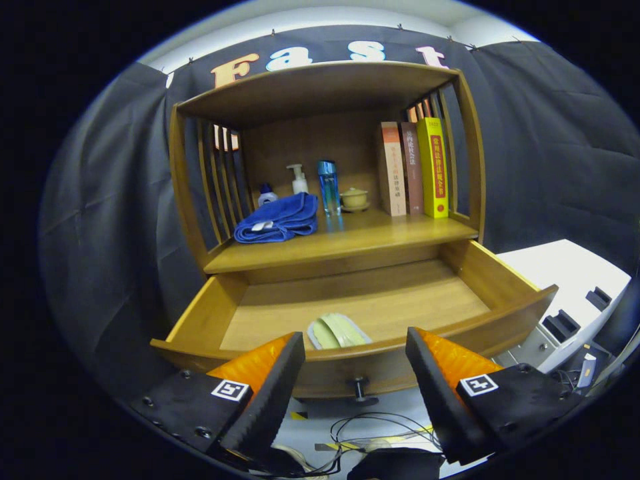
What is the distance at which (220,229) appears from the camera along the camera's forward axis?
514 millimetres

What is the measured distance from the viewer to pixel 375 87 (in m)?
0.404

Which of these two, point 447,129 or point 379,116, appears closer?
point 447,129

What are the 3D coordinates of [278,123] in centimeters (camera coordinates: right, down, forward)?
(-15.7, -45.7, 63.7)

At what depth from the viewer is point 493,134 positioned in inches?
30.98

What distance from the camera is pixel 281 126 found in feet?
2.104

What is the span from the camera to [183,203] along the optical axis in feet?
1.228

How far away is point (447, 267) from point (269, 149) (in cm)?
68.5

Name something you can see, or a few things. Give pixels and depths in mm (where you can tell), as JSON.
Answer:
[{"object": "countertop", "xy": [378, 237], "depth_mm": 420}, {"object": "blue bottle", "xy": [328, 185], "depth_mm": 657}, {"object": "small lidded cup", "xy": [354, 199], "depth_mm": 628}, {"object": "white table", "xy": [569, 279]}, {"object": "folded blue towel", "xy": [277, 219], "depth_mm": 508}, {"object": "white pump bottle", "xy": [298, 179], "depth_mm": 670}]

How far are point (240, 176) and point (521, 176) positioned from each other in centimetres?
147.5

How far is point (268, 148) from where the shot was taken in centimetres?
67.1

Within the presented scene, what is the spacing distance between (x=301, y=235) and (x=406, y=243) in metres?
0.244

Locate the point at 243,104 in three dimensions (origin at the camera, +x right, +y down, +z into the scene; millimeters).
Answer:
(-208, -387, 417)

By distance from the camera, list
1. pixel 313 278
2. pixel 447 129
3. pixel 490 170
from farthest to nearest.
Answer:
pixel 490 170 → pixel 313 278 → pixel 447 129

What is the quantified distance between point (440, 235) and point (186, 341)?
0.506m

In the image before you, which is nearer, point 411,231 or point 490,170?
point 411,231

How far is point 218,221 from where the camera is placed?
508 mm

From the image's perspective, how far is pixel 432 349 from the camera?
97mm
